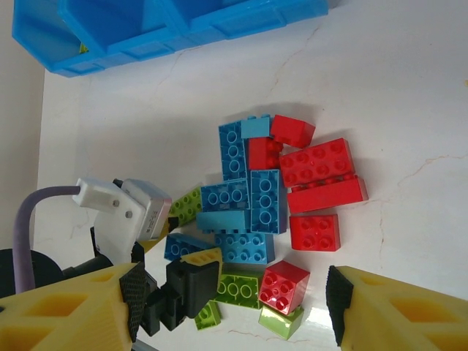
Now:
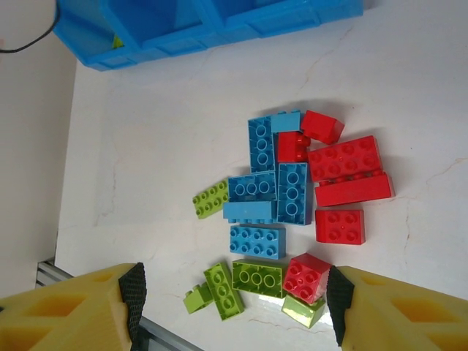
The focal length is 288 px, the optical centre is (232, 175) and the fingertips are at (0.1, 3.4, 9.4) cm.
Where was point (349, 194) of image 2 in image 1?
[322, 199]
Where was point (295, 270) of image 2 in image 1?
[270, 280]
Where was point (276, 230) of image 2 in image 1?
[250, 240]
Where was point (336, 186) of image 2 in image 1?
[308, 192]
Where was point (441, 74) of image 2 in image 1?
[407, 73]
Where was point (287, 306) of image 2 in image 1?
[264, 317]
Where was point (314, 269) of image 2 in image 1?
[289, 278]
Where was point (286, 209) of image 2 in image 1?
[260, 218]
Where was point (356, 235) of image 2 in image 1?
[330, 241]
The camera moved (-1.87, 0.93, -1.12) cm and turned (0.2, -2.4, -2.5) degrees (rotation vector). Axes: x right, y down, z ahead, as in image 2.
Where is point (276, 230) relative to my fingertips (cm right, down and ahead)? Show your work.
Same point in image 1: (250, 240)
Lens distortion: small
With the camera's turn undone = (250, 240) rotated by (-0.2, 2.4, 2.5) degrees = (259, 242)
Parallax in x = 259 - 276 = -17 px
Pixels from centre = 259 - 232 = 27 px
Depth = (focal length * move right - pixels from centre * move ahead) / parallax = (288 * (-1.87) - 27 * (-1.12)) / (-17) = (-538.56 - (-30.24)) / (-17) = -508.32 / (-17) = 29.9 cm
Right of the camera = (x - centre x) * depth / focal length = (276 - 232) * 29.9 / 288 = 4.6 cm
Down from the camera = (y - centre y) * depth / focal length = (230 - 175) * 29.9 / 288 = 5.7 cm
From the fingertips = (right, down, depth) - fingertips = (4.6, 5.7, 29.9) - (0.1, 3.4, 9.4) = (4.5, 2.3, 20.5) cm
If I closed now, would that point be between the fingertips? no
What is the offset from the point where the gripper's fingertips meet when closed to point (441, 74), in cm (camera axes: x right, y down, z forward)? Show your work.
Same point in image 1: (407, 73)
Lens distortion: small
With the camera's turn undone = (407, 73) rotated by (-0.2, 2.4, 2.5) degrees = (428, 80)
Parallax in x = 428 - 441 = -13 px
Pixels from centre = 428 - 232 = 196 px
Depth = (focal length * move right - pixels from centre * move ahead) / parallax = (288 * (-1.87) - 196 * (-1.12)) / (-13) = (-538.56 - (-219.52)) / (-13) = -319.04 / (-13) = 24.5 cm
Right of the camera: about 18.0 cm
Down from the camera: about -8.7 cm
From the fingertips = (right, down, depth) - fingertips = (18.0, -8.7, 24.5) - (0.1, 3.4, 9.4) = (17.9, -12.1, 15.1) cm
If I closed now, would that point be between the fingertips? no
